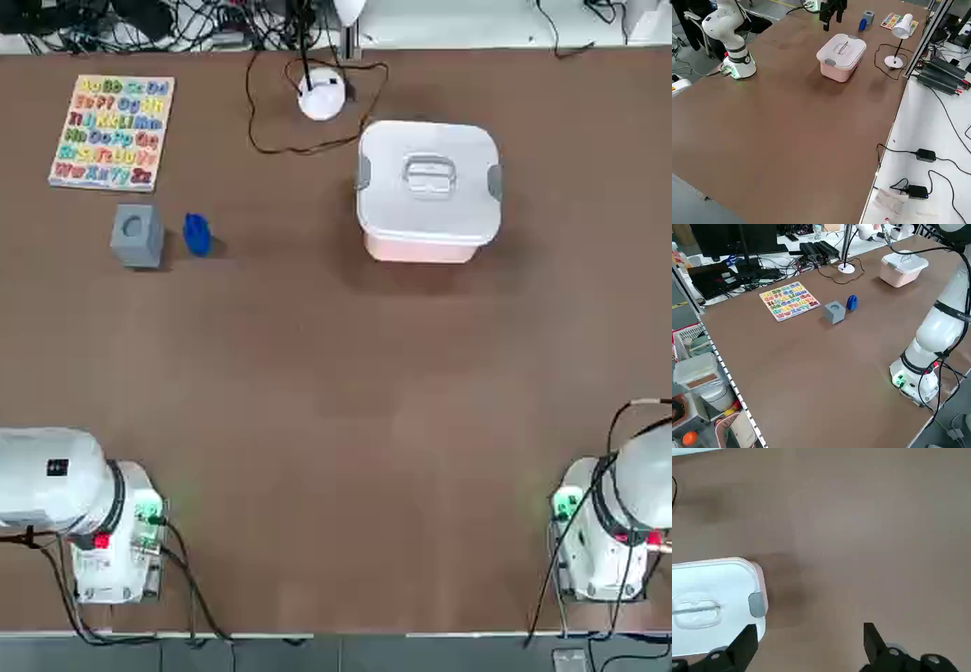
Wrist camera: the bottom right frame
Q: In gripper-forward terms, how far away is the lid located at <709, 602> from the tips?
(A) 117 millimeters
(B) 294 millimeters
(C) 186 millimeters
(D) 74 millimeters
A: (B) 294 millimeters
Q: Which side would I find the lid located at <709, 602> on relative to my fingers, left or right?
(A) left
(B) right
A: (A) left
